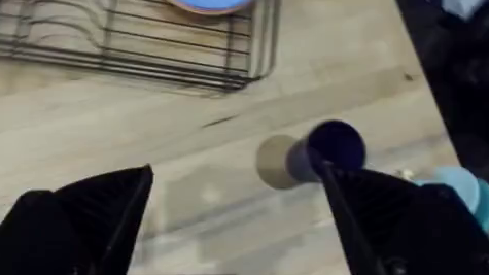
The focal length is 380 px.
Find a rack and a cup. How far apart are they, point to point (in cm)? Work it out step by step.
Rack: pixel (67, 11), depth ~ 51.3 cm
Cup: pixel (333, 143), depth ~ 48.3 cm
Gap in the image plane ~ 39.7 cm
Depth gap = 51.3 - 48.3 = 3.0 cm
Distance = sqrt(gap in the image plane**2 + depth gap**2) = sqrt(39.7**2 + 3.0**2) = 39.8 cm
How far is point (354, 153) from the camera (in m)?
0.45
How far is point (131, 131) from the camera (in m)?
0.50
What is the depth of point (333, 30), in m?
0.58
